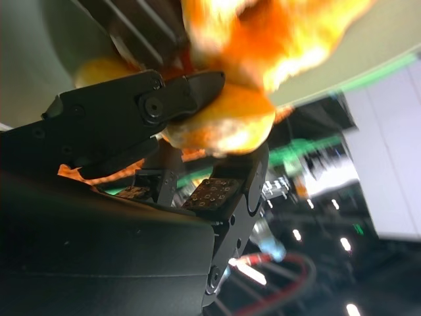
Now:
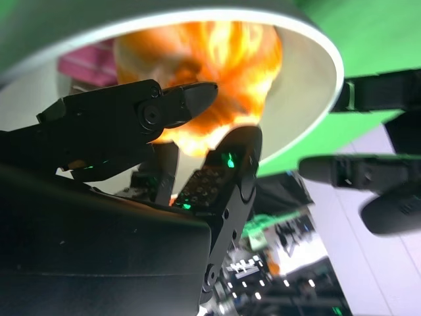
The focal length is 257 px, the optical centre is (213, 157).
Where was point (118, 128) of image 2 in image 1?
on the gripper
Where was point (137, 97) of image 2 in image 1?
on the gripper
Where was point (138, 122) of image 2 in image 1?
on the gripper
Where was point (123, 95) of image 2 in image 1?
on the gripper
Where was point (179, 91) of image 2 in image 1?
on the gripper
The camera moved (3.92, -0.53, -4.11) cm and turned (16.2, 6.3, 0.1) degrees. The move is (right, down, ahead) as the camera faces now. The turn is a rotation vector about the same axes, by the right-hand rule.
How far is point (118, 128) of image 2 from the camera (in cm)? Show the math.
Same point in image 1: it moves with the camera, so can't triangulate
Estimated depth ≈ 10.0 cm
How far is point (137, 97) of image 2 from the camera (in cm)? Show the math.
Same point in image 1: it moves with the camera, so can't triangulate
Estimated depth ≈ 10.4 cm
